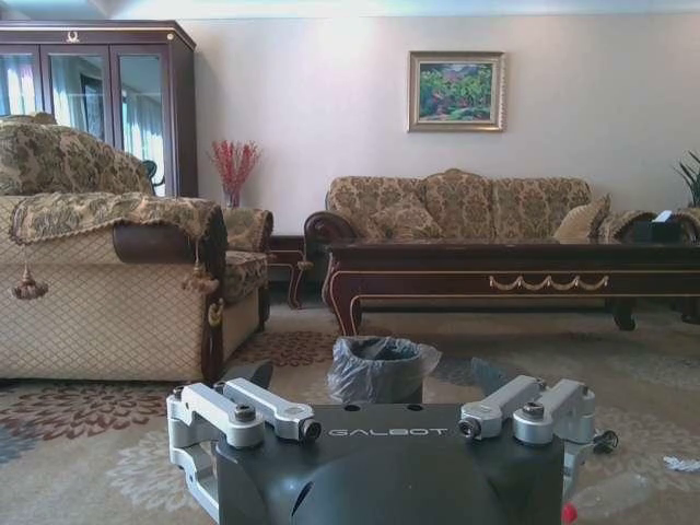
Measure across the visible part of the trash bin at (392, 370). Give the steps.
True size ≈ 25.7 cm
Edges: (330, 370), (432, 370)
Size in pixels = 432 − 330 = 102 px
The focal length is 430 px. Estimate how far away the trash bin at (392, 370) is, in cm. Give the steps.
Depth = focal length × true size / size in pixels = 430 × 25.7 / 102 = 108.3 cm
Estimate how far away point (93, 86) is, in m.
3.271
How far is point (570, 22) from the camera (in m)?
3.514
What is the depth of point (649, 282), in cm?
163.5
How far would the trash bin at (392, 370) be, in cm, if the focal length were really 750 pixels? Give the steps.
Depth = focal length × true size / size in pixels = 750 × 25.7 / 102 = 189.0 cm
